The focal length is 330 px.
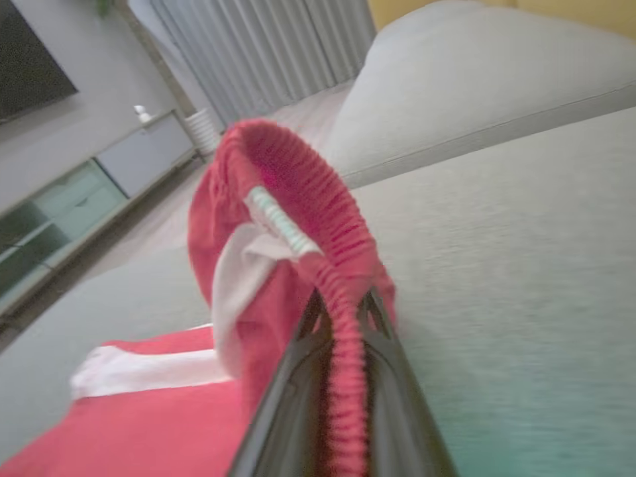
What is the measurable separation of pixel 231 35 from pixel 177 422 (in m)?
3.948

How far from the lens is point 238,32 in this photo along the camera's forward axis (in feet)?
11.131

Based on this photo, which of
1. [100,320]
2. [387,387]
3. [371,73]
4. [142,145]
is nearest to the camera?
[387,387]

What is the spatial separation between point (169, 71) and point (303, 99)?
50.46 inches

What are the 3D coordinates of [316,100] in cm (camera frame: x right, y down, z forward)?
(-1.0, -131.4, 323.3)

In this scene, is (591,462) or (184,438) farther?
(184,438)

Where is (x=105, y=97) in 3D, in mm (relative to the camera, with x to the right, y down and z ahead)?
(-1625, -1077, 2665)

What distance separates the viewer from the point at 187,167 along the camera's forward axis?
3.203 metres

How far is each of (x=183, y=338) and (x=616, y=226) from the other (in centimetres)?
27.0

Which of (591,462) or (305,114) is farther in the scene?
(305,114)

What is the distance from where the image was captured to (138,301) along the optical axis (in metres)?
0.351

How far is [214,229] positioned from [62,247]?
2.246 m

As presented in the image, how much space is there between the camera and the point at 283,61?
3.449 meters

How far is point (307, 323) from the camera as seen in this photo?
0.085 m

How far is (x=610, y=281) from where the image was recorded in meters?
0.136

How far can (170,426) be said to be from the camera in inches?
6.69

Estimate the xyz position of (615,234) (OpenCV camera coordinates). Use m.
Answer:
(0.152, -0.003, 0.154)

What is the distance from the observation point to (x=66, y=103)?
2388 mm

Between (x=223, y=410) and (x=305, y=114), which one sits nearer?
(x=223, y=410)

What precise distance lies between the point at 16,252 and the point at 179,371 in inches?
82.21

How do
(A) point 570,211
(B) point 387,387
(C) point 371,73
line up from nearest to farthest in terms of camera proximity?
(B) point 387,387 → (A) point 570,211 → (C) point 371,73

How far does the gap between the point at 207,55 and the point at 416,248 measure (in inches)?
159.65

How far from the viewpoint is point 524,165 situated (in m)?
0.245
